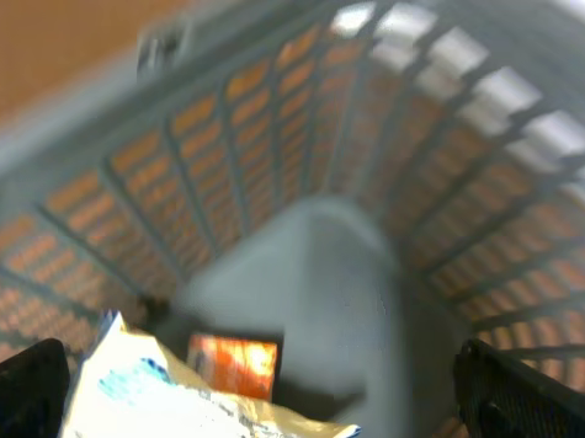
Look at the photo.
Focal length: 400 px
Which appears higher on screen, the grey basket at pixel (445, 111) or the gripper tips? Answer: the grey basket at pixel (445, 111)
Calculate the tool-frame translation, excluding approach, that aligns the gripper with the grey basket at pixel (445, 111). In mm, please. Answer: 120 millimeters to the right; 24 millimeters up
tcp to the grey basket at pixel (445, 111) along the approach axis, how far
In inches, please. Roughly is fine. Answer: 7 inches
